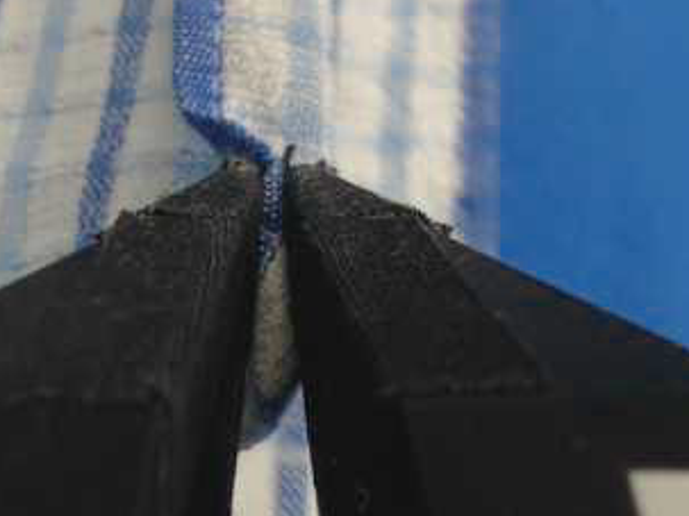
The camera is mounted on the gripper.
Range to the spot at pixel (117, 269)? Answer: 10.6 centimeters
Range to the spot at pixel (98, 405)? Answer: 7.9 centimeters
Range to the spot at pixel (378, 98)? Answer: 24.7 centimeters
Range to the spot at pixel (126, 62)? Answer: 23.4 centimeters
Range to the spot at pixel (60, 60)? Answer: 23.4 centimeters
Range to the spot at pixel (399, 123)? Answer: 24.6 centimeters
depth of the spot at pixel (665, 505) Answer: 7.3 centimeters
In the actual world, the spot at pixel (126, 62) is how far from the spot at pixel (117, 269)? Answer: 13.3 centimeters
